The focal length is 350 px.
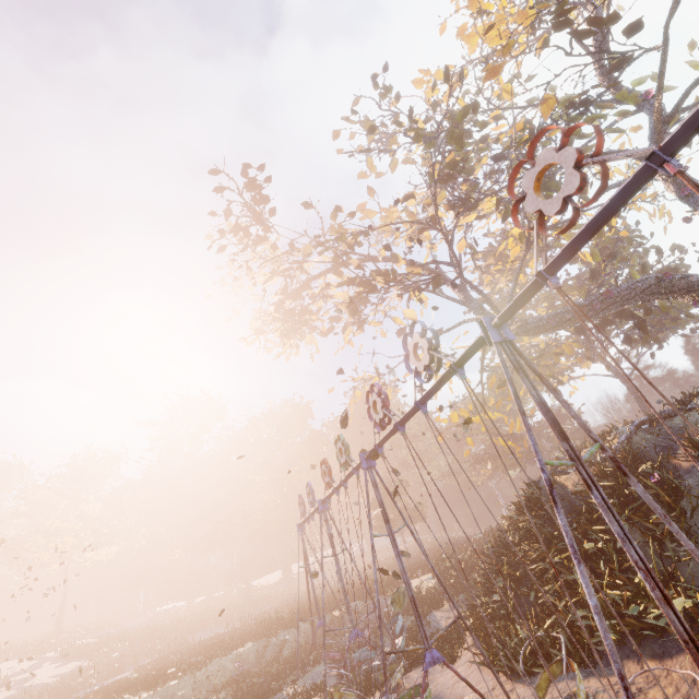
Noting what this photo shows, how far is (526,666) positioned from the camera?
9211 mm

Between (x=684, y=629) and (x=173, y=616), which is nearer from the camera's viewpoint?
(x=684, y=629)

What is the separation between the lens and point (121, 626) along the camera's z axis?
183ft

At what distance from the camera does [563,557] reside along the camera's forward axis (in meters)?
10.7

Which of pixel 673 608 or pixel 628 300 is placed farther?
pixel 628 300

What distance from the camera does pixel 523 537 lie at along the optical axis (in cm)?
1288

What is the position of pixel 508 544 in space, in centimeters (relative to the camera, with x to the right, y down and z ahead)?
(630, 773, 1386)

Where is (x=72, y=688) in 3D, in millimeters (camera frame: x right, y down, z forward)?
(-24149, 29579, 30484)

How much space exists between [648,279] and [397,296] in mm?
11781

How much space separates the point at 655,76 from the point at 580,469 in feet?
67.8

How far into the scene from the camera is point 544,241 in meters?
4.19

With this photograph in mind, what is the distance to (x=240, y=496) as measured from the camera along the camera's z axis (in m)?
62.2

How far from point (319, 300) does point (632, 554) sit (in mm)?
23115

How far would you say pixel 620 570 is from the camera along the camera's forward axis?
9.36 m

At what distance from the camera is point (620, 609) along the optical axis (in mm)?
8273

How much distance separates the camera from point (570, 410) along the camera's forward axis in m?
4.45

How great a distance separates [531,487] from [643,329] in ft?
46.6

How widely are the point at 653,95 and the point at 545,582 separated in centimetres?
2058

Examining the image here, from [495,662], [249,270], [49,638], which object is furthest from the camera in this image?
[49,638]

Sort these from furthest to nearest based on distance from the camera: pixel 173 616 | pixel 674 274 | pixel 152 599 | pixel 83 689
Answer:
pixel 152 599 → pixel 173 616 → pixel 83 689 → pixel 674 274

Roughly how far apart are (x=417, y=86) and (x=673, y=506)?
74.3 feet

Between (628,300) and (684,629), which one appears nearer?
(684,629)

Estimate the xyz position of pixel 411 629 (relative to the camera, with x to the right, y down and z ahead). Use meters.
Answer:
(2.76, 12.52, 15.62)
